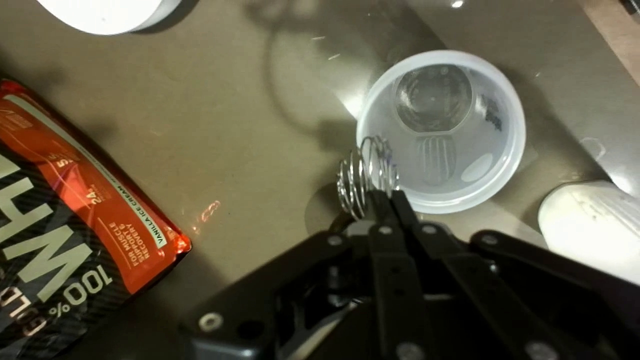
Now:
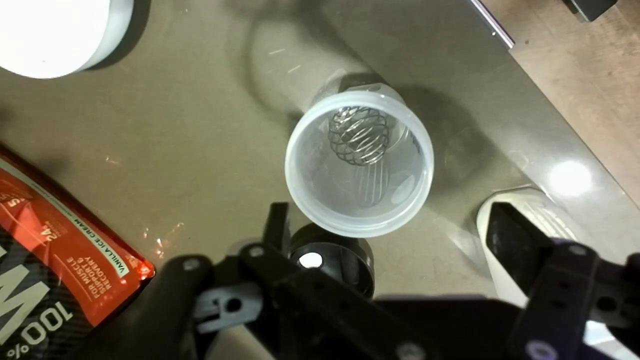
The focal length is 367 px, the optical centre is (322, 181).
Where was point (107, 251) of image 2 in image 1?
[147, 220]
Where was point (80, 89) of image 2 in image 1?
[133, 54]
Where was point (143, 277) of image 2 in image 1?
[179, 250]
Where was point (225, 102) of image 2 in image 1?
[278, 72]
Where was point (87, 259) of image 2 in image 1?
[128, 226]
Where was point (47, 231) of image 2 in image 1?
[92, 194]
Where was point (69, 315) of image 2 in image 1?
[109, 279]
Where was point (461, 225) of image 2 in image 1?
[521, 218]
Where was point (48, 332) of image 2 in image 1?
[88, 294]
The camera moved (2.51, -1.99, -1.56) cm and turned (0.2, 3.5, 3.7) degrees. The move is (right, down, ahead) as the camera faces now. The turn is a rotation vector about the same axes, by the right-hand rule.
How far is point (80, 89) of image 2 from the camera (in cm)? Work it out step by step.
In image 1: (133, 54)
Lens distortion: small
With the camera's turn undone = (133, 54) rotated by (-0.2, -3.5, -3.7) degrees = (96, 65)
Shift in y = 65 - 89 = -24 px
Pixels from centre = 65 - 181 = -116 px
Depth = (focal length · move down - pixels from centre · move ahead) / shift = (367 · (-1.99) - (-116) · (-1.56)) / (-24) = (-730.33 - 180.96) / (-24) = -911.29 / (-24) = 38.0 cm
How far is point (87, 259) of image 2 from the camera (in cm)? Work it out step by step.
In image 1: (128, 226)
Lens distortion: small
With the camera's turn undone = (128, 226) rotated by (-0.2, -3.5, -3.7) degrees = (102, 243)
Shift in y = 243 - 259 = -16 px
Pixels from centre = 243 - 181 = 62 px
Depth = (focal length · move down - pixels from centre · move ahead) / shift = (367 · (-1.99) - 62 · (-1.56)) / (-16) = (-730.33 - (-96.72)) / (-16) = -633.61 / (-16) = 39.6 cm
